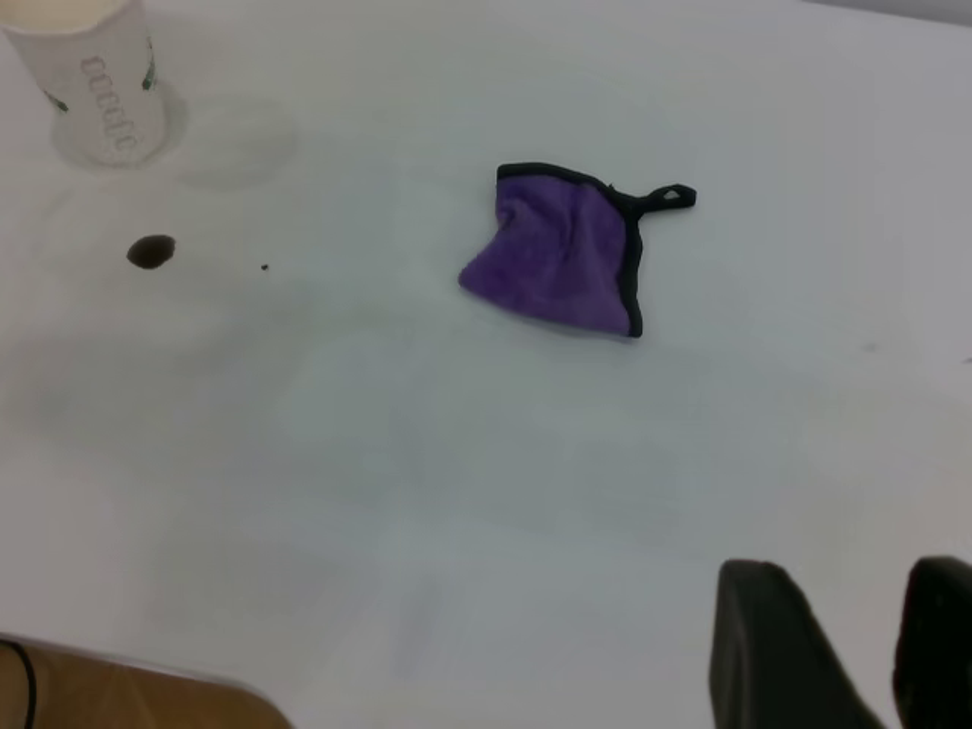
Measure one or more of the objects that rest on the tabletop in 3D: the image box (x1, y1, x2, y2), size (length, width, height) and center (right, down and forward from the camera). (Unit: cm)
purple cloth: [459, 163, 696, 337], [12.8, 11.5, 2.2], [5.7, -8.1, 57.6] cm

